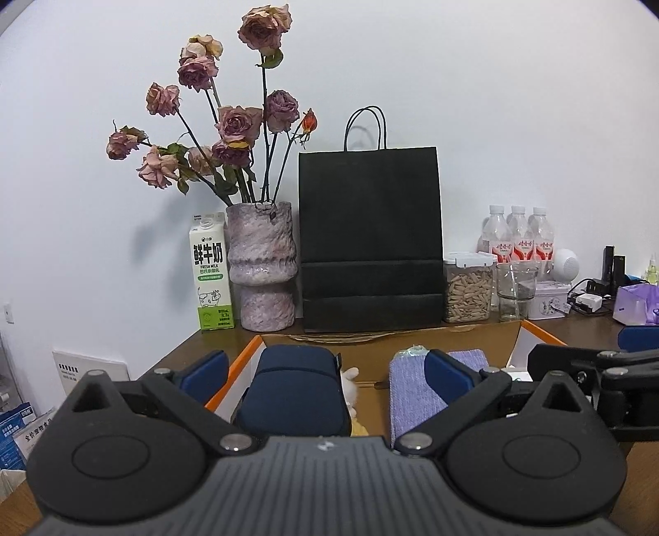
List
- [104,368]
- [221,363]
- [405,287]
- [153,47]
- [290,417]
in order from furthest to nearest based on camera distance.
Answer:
[104,368] > [153,47] > [405,287] > [290,417] > [221,363]

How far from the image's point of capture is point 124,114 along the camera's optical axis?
640 mm

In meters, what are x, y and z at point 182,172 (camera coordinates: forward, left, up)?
(0.494, 0.263, 0.187)

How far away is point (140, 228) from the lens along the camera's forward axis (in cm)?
69.3

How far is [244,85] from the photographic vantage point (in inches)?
24.06

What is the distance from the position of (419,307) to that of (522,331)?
233 mm

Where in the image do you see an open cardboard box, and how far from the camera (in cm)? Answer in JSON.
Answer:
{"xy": [412, 336], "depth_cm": 34.7}

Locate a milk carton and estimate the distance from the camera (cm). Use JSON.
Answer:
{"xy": [212, 272], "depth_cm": 59.0}

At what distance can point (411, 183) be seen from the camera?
0.52m

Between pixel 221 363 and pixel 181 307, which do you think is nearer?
pixel 221 363

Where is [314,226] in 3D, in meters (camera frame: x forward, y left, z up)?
(0.550, 0.024, 0.090)

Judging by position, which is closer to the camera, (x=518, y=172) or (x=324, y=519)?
(x=324, y=519)

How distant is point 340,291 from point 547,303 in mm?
432

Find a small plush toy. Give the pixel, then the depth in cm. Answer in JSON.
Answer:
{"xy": [350, 381], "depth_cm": 30.4}

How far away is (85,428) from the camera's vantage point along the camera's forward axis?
0.05m

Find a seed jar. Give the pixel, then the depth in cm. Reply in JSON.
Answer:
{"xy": [468, 288], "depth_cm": 54.6}

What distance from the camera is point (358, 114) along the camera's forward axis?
1.979 feet

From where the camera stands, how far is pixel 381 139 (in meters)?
0.62

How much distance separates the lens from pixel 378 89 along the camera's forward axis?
593mm

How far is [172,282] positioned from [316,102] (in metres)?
0.55

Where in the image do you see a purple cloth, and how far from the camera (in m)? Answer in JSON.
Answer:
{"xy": [412, 391], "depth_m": 0.269}

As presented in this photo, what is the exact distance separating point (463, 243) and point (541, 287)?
0.672 ft

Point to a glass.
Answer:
(515,288)
